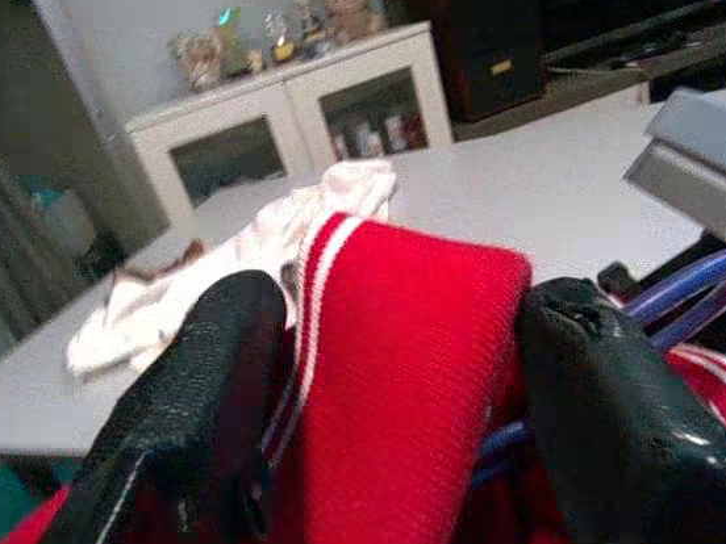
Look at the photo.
The surface at (x=450, y=338): less than 0.06 meters from camera?
No.
Which is at a greater distance from the camera, the surface at (x=529, y=347) or the surface at (x=88, y=347)?
surface at (x=88, y=347)
Estimate, in the real 3D scene, the distance from the surface at (x=317, y=74) to the surface at (x=88, y=347). Measure in m. Digits only.
0.787
